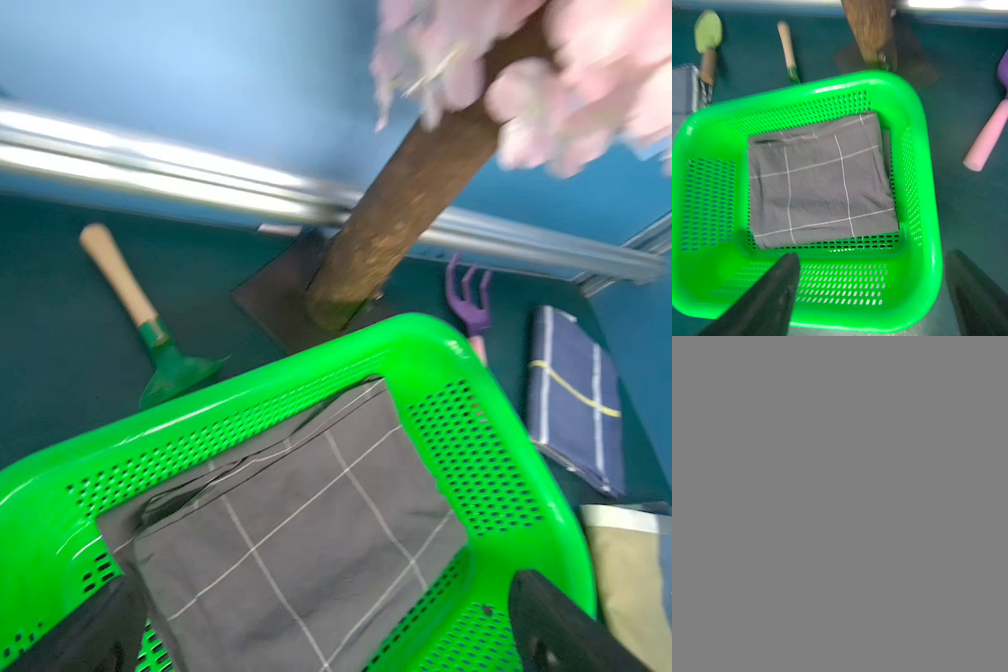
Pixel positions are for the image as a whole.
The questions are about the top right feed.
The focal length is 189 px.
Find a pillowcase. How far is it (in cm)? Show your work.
Location: (821, 179)
Opposite edges: (806, 126), (826, 240)
Apparent size = sqrt((826 - 806)**2 + (240 - 126)**2) = 116 px
Physical size ~ 17.3 cm
Distance from the camera = focal length * physical size / apparent size = 189 * 17.3 / 116 = 28.2 cm
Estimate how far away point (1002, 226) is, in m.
0.25
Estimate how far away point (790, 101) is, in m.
0.26
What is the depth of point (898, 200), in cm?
28.3
